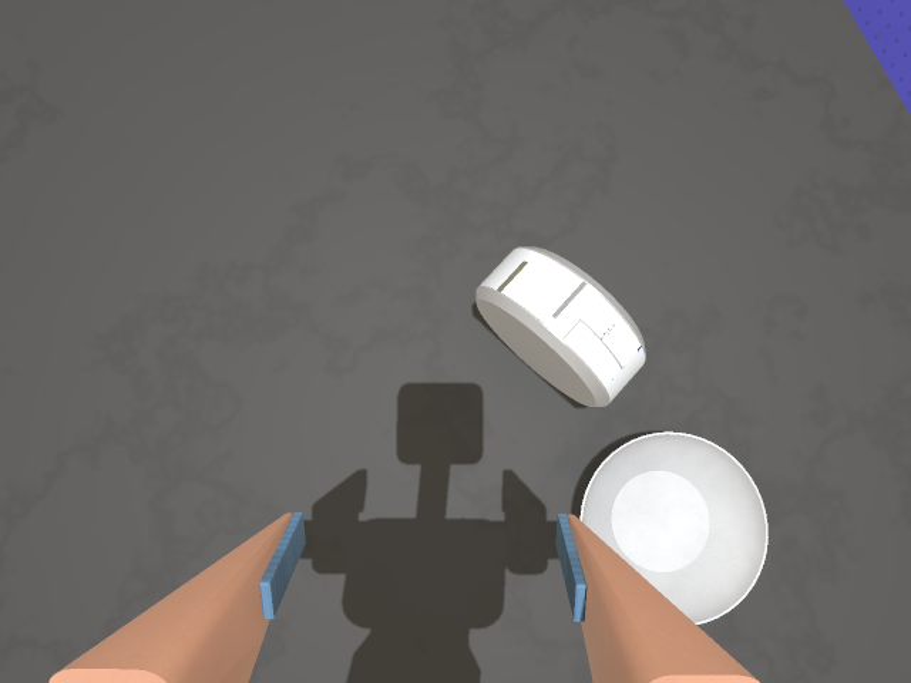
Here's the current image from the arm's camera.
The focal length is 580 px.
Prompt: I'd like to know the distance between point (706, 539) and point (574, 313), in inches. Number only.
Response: 6

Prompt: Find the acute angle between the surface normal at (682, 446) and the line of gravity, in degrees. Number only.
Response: 47

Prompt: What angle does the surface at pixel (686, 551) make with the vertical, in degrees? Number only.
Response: 90

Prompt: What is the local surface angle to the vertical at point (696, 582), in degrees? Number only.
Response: 51

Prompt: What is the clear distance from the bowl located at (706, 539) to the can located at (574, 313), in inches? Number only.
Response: 1

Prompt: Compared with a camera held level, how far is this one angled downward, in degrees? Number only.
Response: 82

